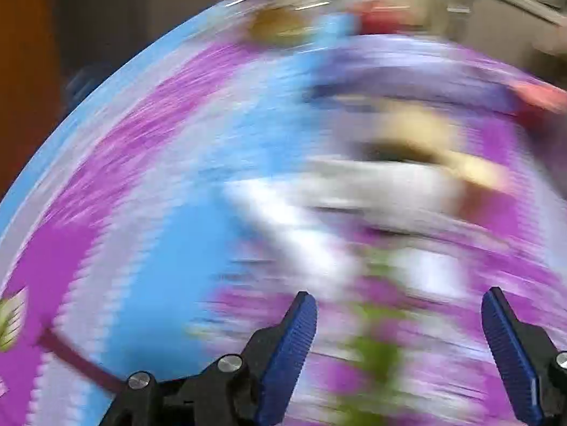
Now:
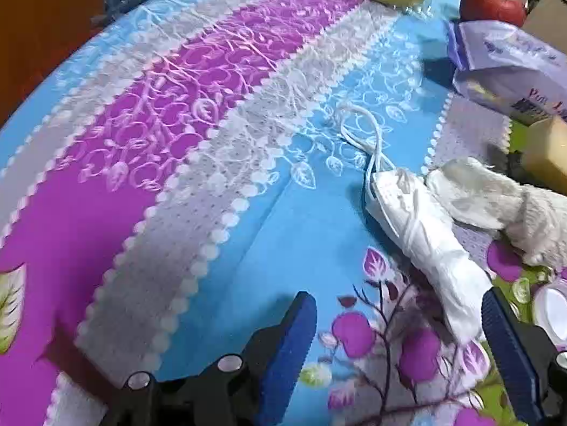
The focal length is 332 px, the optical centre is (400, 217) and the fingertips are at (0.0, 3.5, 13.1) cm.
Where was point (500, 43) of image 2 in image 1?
[368, 53]
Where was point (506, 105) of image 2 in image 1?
[383, 104]
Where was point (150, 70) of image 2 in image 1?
[97, 146]
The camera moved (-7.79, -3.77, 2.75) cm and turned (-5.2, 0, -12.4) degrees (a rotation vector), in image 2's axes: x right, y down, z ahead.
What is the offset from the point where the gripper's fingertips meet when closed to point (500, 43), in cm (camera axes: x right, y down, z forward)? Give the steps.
Match in image 1: (368, 53)
Lens distortion: too large to triangulate
Depth by eye ≈ 24.1 cm
Right of the camera ≈ 8.3 cm
Down from the camera ≈ -14.5 cm
Offset = (right, down, depth) − fingertips = (8.3, -14.5, 24.1) − (0.0, 3.5, 13.1) = (8.3, -18.0, 11.0) cm
Between the fingers? no
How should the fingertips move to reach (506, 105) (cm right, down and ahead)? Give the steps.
Match in image 1: (383, 104)
Lens distortion: too large to triangulate
Depth by eye ≈ 25.7 cm
Right of the camera ≈ 8.9 cm
Down from the camera ≈ -9.4 cm
Offset = (right, down, depth) − fingertips = (8.9, -9.4, 25.7) − (0.0, 3.5, 13.1) = (8.9, -12.9, 12.6) cm
Between the fingers? no
